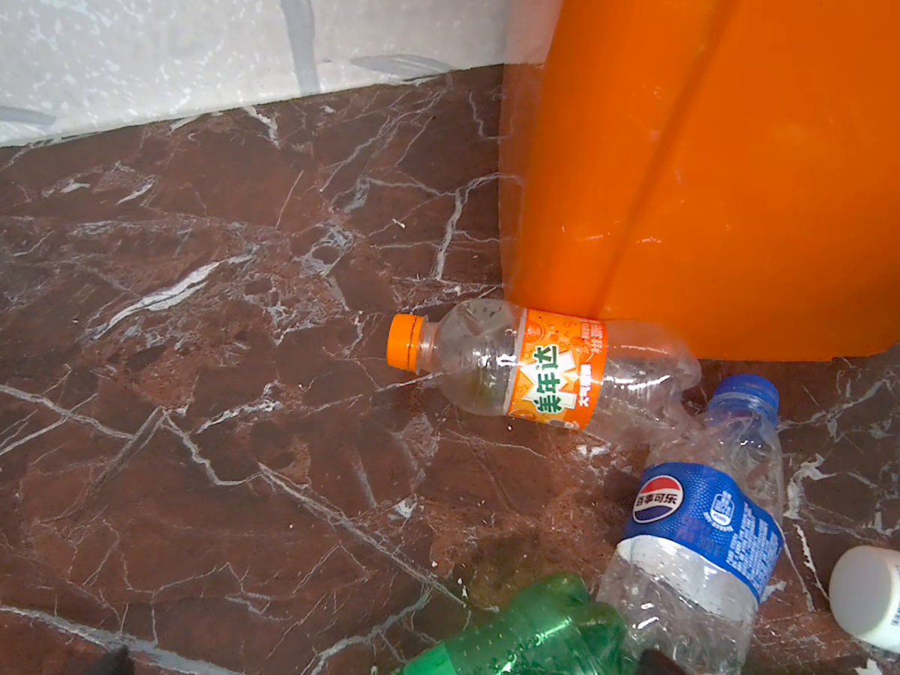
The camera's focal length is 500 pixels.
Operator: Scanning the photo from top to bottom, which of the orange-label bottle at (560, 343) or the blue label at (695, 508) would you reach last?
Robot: the blue label
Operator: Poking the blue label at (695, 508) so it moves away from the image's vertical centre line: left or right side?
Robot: left
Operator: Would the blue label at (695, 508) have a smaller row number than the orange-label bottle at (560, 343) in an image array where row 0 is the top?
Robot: no
